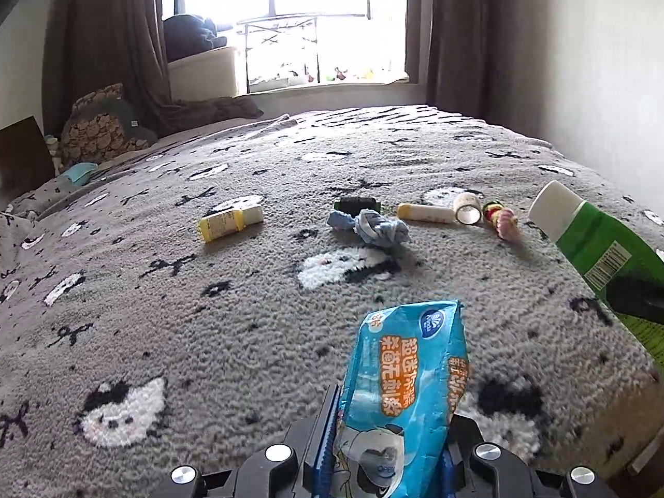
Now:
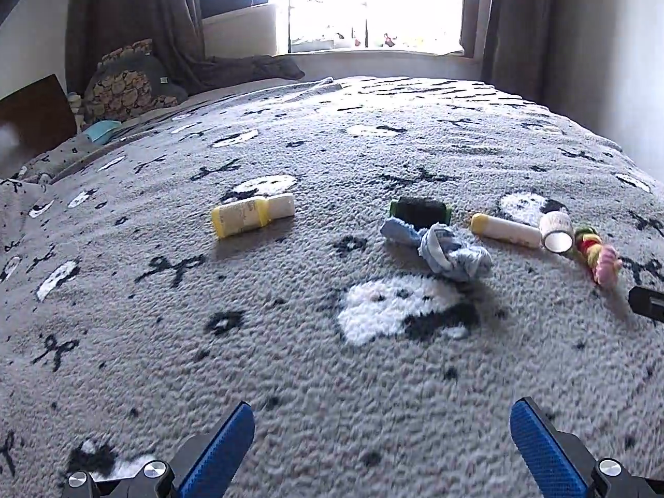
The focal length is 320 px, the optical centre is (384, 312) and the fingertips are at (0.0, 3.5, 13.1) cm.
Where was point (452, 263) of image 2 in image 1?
[378, 233]
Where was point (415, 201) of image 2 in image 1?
[351, 199]
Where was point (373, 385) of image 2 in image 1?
[322, 310]
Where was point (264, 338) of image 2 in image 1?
[246, 293]
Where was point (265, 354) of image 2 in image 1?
[247, 301]
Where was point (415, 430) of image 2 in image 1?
[352, 333]
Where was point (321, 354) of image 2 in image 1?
[286, 296]
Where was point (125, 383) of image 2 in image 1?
[138, 338]
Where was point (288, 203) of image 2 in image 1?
[258, 212]
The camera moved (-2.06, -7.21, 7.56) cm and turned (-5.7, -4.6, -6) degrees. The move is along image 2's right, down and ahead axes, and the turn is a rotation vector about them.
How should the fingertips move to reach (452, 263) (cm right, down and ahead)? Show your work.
Same point in image 1: (378, 233)
Lens distortion: small
Without the rotation = (378, 233) rotated by (5.7, 4.6, 6) degrees = (414, 199)
Disparity in y = 199 - 263 = -64 px
Pixels from centre = 199 - 312 = -113 px
Depth = (focal length · move down - pixels from centre · move ahead) / disparity = (320 · (-7.21) - (-113) · 7.56) / (-64) = (-2307.2 - (-854.28)) / (-64) = -1452.92 / (-64) = 22.7 cm
Right of the camera ≈ 5.0 cm
Down from the camera ≈ -3.6 cm
From the fingertips = (right, down, depth) - fingertips = (5.0, -3.6, 22.7) - (0.0, 3.5, 13.1) = (5.0, -7.1, 9.6) cm
Between the fingers? no
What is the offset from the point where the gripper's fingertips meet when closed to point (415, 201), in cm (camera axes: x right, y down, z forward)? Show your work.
Same point in image 1: (351, 199)
Lens distortion: too large to triangulate
Estimated depth ≈ 26.6 cm
Right of the camera ≈ 2.7 cm
Down from the camera ≈ -9.7 cm
From the fingertips = (right, down, depth) - fingertips = (2.7, -9.7, 26.6) - (0.0, 3.5, 13.1) = (2.7, -13.2, 13.5) cm
Between the fingers? no
